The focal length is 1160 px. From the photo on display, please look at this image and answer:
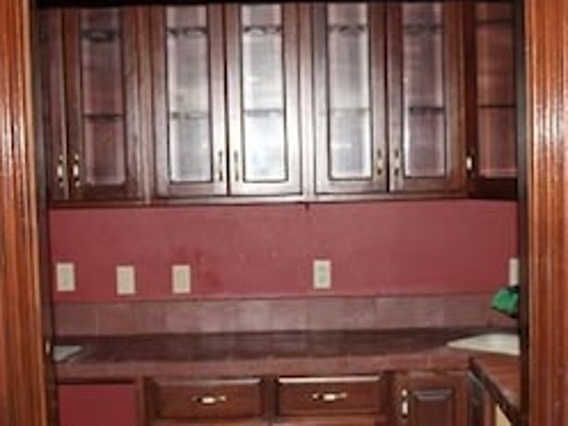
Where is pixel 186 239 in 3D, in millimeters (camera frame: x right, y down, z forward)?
(-404, 112, 4868)

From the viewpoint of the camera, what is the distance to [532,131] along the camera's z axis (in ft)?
8.43

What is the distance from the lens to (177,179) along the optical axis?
4549 mm

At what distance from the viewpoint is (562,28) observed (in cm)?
255

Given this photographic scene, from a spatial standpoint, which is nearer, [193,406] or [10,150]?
[10,150]

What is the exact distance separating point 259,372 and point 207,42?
128 centimetres

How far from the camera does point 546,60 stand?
2.56 m

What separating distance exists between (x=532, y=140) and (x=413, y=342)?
2050 mm

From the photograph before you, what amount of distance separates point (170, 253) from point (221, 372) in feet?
2.68

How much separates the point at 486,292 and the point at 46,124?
191cm

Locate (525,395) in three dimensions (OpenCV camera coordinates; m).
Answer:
(0.56, 0.42, 2.67)

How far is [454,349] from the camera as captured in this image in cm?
430

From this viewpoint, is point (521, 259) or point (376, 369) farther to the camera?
point (376, 369)

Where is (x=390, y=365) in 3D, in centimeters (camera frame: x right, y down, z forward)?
(39, 56, 422)

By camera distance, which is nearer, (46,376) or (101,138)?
(46,376)

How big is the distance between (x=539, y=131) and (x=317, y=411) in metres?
1.96

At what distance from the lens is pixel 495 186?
4.35m

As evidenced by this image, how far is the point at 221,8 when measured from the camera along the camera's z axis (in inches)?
176

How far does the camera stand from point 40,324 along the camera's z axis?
8.73ft

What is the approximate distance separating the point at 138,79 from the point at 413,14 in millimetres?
1078

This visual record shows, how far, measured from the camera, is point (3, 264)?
2626 mm
